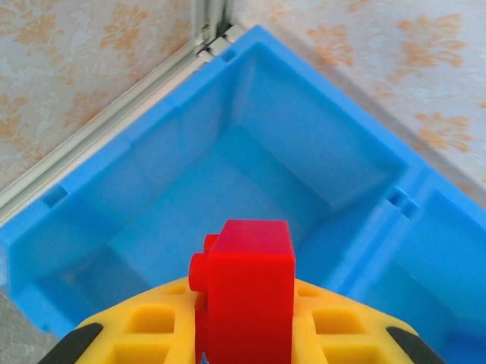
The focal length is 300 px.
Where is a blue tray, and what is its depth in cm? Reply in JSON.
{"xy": [334, 91], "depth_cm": 20.1}
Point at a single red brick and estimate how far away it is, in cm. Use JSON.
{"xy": [247, 281], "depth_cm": 5.7}
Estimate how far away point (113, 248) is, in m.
0.252
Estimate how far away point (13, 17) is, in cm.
20.3
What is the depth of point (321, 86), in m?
0.201
